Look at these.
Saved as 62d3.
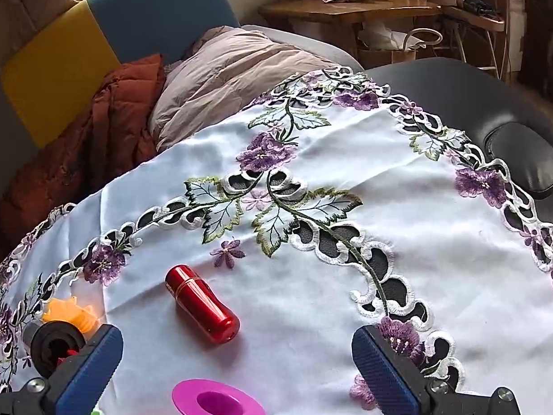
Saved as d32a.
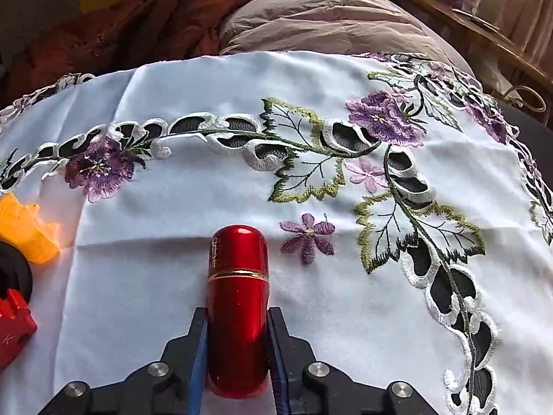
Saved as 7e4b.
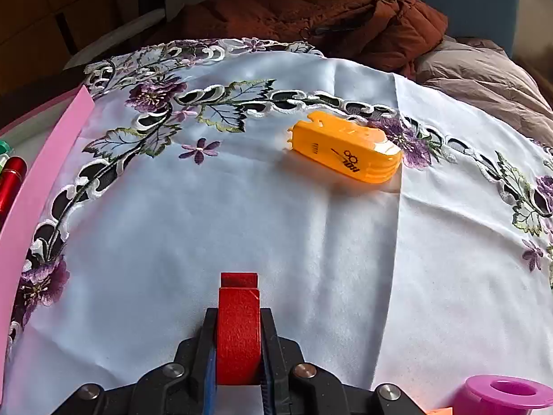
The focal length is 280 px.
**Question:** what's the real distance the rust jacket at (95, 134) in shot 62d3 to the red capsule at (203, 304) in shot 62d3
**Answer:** Estimated: 49.7 centimeters.

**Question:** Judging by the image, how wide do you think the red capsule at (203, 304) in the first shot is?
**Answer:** Close to 2.4 centimeters.

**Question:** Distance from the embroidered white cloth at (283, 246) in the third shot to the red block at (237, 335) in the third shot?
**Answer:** About 6.0 centimeters.

